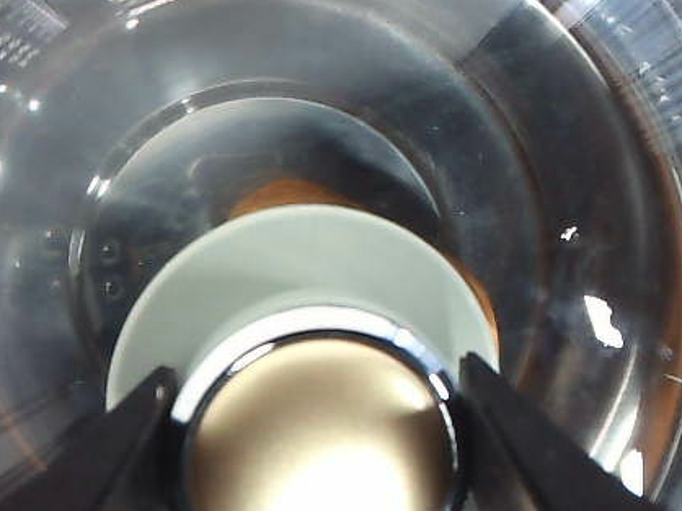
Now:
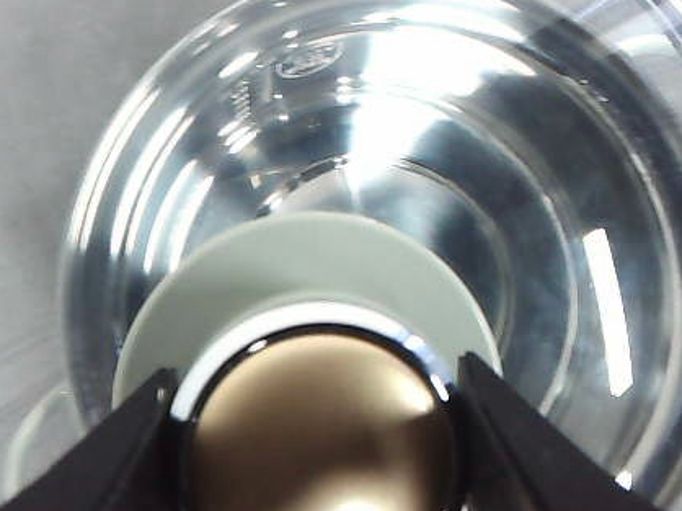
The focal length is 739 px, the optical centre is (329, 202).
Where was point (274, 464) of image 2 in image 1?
moved
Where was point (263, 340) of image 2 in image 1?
moved
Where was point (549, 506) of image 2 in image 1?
on the gripper
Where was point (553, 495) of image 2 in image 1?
on the gripper
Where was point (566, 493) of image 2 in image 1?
on the gripper
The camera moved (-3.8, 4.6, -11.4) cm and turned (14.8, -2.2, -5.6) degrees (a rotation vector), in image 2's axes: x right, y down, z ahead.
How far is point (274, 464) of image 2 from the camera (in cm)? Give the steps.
Same point in image 1: it moved, so can't triangulate
Depth by eye: about 10.4 cm
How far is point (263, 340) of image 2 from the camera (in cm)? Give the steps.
Same point in image 1: it moved, so can't triangulate
Depth by eye: about 10.6 cm
